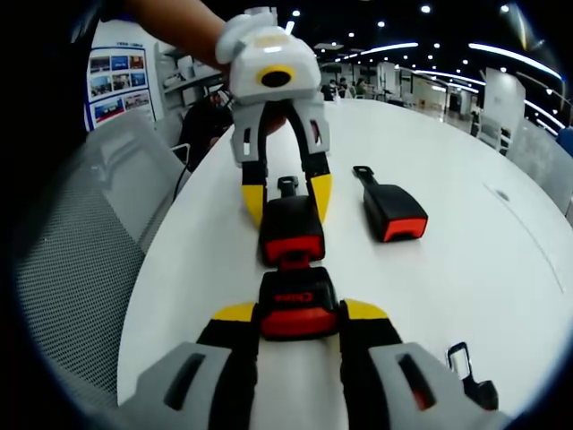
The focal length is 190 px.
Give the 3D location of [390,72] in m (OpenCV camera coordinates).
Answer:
(3.112, -4.727, 4.049)

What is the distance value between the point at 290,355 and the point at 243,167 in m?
0.16

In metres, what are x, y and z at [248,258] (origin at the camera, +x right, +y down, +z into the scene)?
(-0.041, 0.035, 0.165)

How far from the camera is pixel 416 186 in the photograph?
0.23 metres

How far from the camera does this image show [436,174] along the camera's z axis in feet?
0.85

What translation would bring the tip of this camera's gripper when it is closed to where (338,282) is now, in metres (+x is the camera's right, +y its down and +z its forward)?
(0.031, -0.013, 0.013)

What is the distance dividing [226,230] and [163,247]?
0.278 feet

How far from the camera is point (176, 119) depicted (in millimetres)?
1847

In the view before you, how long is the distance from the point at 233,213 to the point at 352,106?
41.18 inches

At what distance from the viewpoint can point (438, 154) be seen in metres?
0.33

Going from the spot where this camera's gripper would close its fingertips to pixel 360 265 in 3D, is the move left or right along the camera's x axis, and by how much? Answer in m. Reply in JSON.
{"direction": "right", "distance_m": 0.052}

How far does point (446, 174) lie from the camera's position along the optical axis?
0.849ft

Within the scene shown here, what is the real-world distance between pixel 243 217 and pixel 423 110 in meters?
6.56

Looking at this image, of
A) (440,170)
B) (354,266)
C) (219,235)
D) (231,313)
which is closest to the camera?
(231,313)

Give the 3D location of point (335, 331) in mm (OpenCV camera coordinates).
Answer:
(26, 69, 100)

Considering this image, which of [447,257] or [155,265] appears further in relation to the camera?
[155,265]

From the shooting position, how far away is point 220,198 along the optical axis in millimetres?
249

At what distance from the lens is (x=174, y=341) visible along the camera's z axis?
0.10 metres

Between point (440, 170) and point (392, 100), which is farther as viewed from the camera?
point (392, 100)

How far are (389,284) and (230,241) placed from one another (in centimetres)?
15.2

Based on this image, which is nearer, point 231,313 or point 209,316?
point 231,313

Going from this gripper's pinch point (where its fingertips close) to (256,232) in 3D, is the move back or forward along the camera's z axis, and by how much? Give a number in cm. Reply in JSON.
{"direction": "forward", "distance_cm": 6.4}

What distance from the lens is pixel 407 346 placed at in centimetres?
5.1

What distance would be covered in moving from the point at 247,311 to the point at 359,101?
59.76 inches

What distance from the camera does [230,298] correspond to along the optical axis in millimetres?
134

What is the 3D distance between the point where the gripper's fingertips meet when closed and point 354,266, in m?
0.06

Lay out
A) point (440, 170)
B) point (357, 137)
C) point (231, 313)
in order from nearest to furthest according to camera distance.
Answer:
1. point (231, 313)
2. point (440, 170)
3. point (357, 137)
